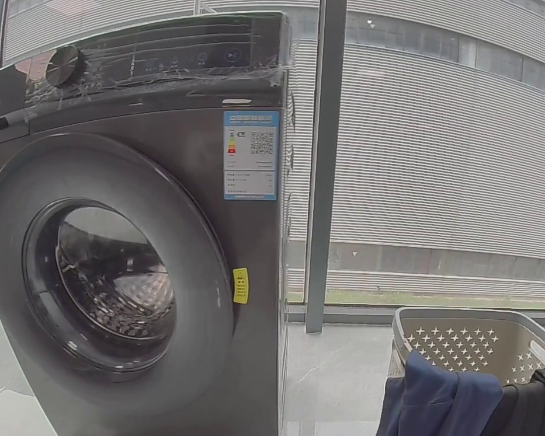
Input: What depth would a depth sensor at the camera report for point (246, 381)?
Output: 45.6 centimetres
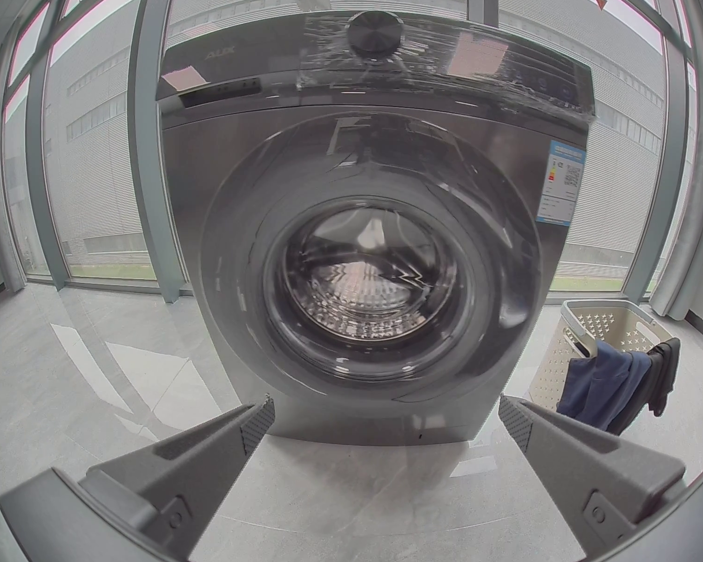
Input: What depth would a depth sensor at the camera report for point (477, 422)?
Output: 48.2 centimetres
